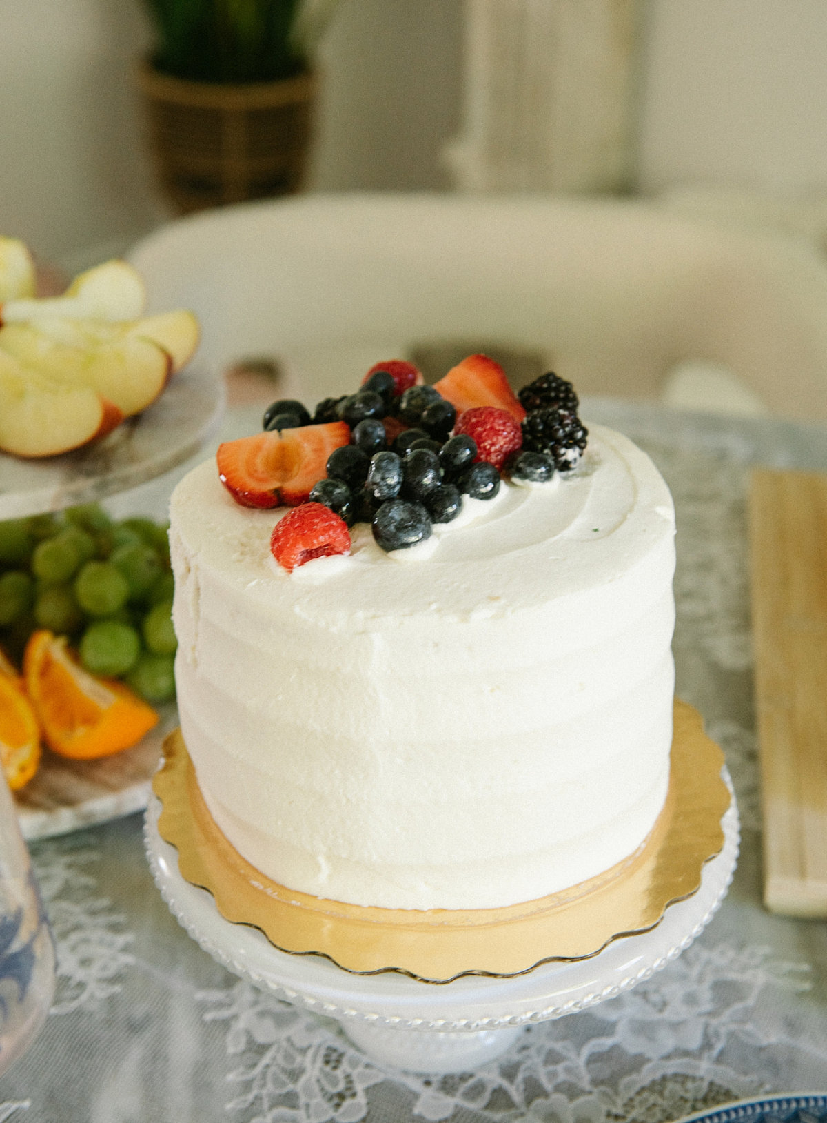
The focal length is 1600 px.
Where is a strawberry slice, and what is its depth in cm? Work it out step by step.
Location: (278, 464)
Edge pixels: (222, 483), (349, 438)
Size in the image = √((349 − 222)² + (483 − 438)²) = 135 px
True size ≈ 4.1 cm
Distance = focal length × true size ÷ size in the image = 1600 × 4.1 ÷ 135 = 48.6 cm
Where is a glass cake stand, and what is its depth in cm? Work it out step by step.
Location: (455, 1004)
Edge pixels: (180, 923), (683, 950)
Size in the image = √((683 − 180)² + (950 − 923)²) = 504 px
True size ≈ 14.8 cm
Distance = focal length × true size ÷ size in the image = 1600 × 14.8 ÷ 504 = 47.0 cm
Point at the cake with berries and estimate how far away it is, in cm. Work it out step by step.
Location: (426, 639)
Edge pixels: (400, 365), (453, 904)
Size in the image = √((453 − 400)² + (904 − 365)²) = 542 px
True size ≈ 15.8 cm
Distance = focal length × true size ÷ size in the image = 1600 × 15.8 ÷ 542 = 46.6 cm
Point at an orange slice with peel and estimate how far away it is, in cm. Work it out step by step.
Location: (81, 703)
Edge pixels: (25, 655), (129, 746)
Size in the image = √((129 − 25)² + (746 − 655)²) = 138 px
True size ≈ 5.1 cm
Distance = focal length × true size ÷ size in the image = 1600 × 5.1 ÷ 138 = 59.1 cm
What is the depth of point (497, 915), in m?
0.476
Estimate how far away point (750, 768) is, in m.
0.610
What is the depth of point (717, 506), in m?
0.790
